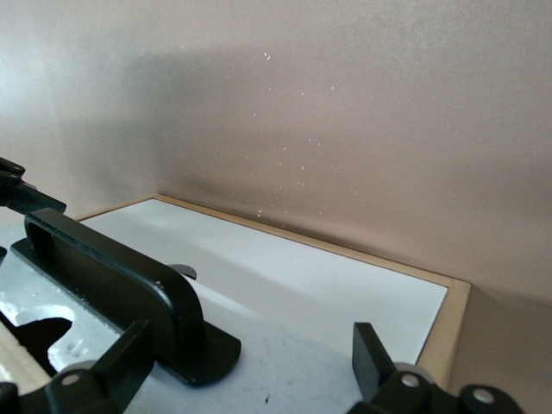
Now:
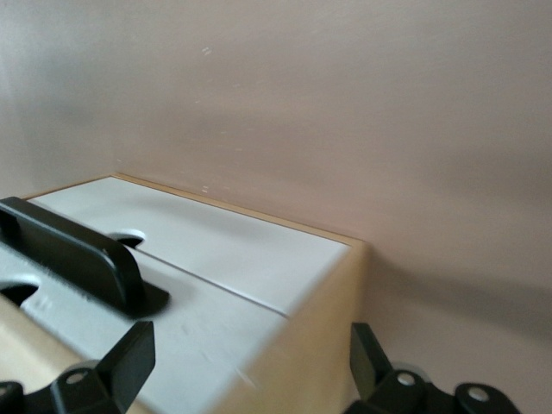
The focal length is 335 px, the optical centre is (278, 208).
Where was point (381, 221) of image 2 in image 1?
[491, 257]
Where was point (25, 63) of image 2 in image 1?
[69, 82]
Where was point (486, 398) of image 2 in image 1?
on the gripper
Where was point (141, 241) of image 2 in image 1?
[195, 278]
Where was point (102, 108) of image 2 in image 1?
[145, 125]
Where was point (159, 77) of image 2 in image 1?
[211, 89]
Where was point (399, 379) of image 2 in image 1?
on the gripper
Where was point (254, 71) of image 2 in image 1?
[326, 77]
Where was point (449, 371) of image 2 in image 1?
out of view
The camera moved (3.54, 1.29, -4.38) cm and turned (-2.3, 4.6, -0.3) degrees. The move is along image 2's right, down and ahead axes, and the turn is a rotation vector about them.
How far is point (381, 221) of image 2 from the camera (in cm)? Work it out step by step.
Same point in image 1: (491, 257)
Lens distortion: small
Corrected for the turn = (491, 257) rotated by (2.3, -4.6, 0.3) degrees = (454, 242)
Shift in x = 454 - 381 = 73 px
Pixels from centre = 454 - 278 = 176 px
Depth = (focal length · move right - pixels from centre · move ahead) / shift = (335 · 3.54 - 176 · (-4.38)) / 73 = (1185.9 - (-770.88)) / 73 = 1956.78 / 73 = 26.8 cm
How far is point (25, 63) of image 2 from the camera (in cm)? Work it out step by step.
Same point in image 1: (69, 82)
Lens distortion: small
Corrected for the turn = (69, 82) rotated by (2.3, -4.6, 0.3) degrees = (26, 57)
Shift in y = 57 - 63 = -6 px, too small to triangulate
Depth ≈ 46.5 cm
